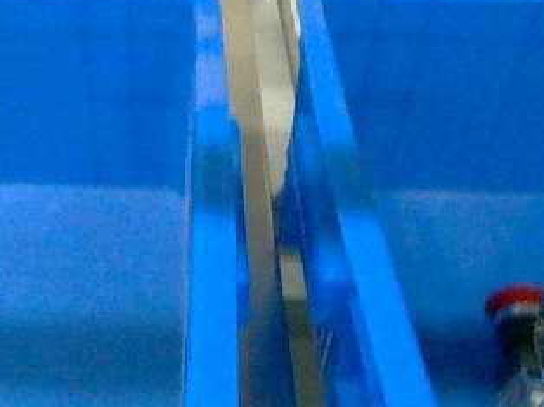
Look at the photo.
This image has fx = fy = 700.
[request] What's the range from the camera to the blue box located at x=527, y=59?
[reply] The blue box located at x=527, y=59 sits about 43.9 centimetres away.
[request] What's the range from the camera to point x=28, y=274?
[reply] Point x=28, y=274 sits about 41.9 centimetres away.
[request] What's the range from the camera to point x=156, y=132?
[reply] Point x=156, y=132 sits about 43.8 centimetres away.
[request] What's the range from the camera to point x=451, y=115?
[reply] Point x=451, y=115 sits about 46.4 centimetres away.
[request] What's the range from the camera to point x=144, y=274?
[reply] Point x=144, y=274 sits about 42.3 centimetres away.
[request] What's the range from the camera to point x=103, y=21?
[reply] Point x=103, y=21 sits about 38.4 centimetres away.
